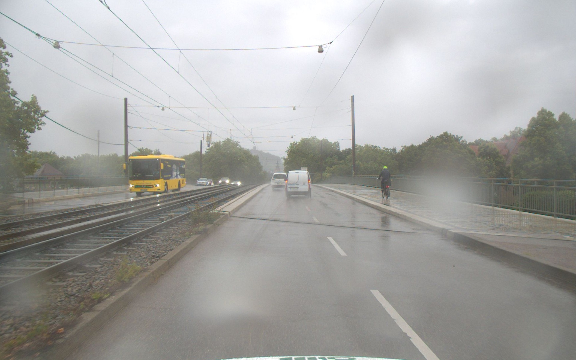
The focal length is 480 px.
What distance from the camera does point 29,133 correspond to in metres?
35.2

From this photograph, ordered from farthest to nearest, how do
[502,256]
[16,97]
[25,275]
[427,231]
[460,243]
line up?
[16,97]
[427,231]
[460,243]
[502,256]
[25,275]

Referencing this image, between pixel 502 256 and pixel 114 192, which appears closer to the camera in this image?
pixel 502 256

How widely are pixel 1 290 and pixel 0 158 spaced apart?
30892mm

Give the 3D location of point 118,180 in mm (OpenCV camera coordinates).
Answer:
(-21588, 377, 60006)

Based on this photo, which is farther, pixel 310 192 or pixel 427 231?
pixel 310 192

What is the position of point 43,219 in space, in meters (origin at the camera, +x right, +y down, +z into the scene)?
(-8.40, 1.35, 16.32)

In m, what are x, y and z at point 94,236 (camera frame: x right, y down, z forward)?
(-5.14, 1.46, 12.55)

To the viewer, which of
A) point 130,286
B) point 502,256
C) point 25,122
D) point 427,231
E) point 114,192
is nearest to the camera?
point 130,286

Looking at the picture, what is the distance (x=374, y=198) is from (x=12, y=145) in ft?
84.3

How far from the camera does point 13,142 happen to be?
34105mm

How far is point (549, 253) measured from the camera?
932 cm

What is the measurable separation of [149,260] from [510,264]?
261 inches

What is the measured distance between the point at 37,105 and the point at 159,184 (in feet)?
34.3

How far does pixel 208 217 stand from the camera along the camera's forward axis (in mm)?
14159

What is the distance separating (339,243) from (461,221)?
5348 millimetres

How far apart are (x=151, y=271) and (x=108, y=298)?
158 cm

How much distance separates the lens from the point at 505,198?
786 inches

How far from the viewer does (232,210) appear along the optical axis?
1975cm

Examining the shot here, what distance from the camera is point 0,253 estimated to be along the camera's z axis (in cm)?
946

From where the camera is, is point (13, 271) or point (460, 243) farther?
point (460, 243)

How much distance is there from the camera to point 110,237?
12.7m

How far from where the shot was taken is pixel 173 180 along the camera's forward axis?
4346 cm
